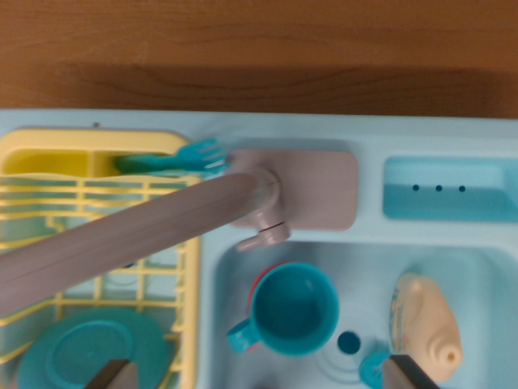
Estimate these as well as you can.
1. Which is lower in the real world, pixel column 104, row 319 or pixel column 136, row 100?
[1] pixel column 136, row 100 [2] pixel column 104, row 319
[1] pixel column 136, row 100
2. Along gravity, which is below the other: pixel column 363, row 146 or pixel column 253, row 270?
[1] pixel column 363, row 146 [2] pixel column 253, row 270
[2] pixel column 253, row 270
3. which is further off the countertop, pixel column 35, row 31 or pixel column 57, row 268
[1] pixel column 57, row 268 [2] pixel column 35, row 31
[1] pixel column 57, row 268
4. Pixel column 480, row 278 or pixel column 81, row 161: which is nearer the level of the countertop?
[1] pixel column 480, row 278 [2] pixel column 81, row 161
[1] pixel column 480, row 278
